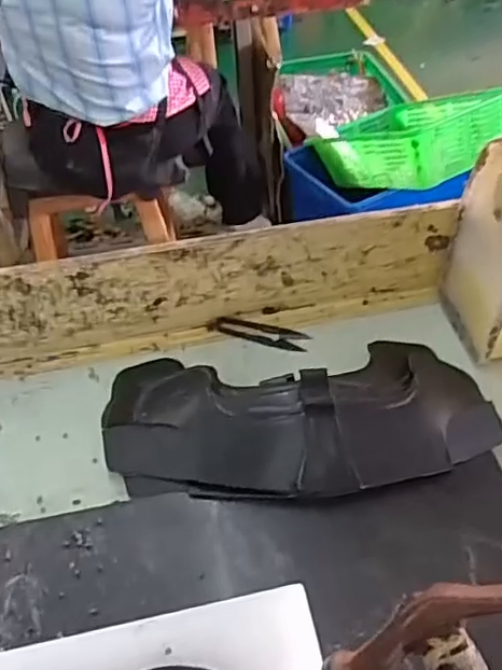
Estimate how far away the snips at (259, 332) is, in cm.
66.0
